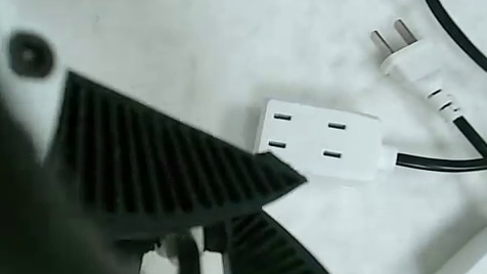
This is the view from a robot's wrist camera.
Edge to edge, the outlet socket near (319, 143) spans 3 centimeters.
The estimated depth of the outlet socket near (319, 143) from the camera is 18 centimeters.
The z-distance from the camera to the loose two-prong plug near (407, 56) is 20 centimeters.
